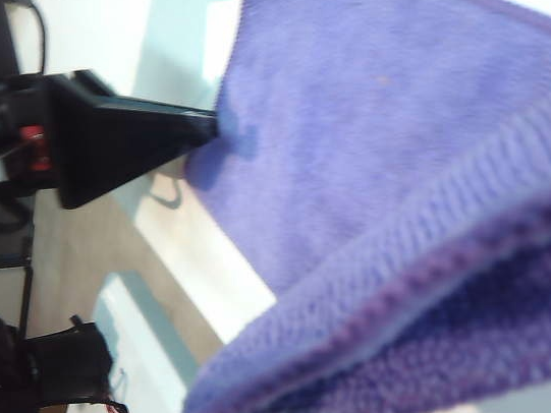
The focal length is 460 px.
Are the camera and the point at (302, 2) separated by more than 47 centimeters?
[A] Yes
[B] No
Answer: B
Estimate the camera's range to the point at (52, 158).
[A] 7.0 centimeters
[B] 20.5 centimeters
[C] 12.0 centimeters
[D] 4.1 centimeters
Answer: B
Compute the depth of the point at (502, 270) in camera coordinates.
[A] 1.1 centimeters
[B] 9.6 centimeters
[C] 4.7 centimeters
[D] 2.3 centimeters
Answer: B
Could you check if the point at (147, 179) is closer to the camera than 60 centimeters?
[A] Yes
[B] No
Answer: A
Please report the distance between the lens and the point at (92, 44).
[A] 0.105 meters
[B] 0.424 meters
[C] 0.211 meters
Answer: B
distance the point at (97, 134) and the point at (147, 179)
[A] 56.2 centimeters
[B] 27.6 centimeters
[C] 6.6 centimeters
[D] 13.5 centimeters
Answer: D
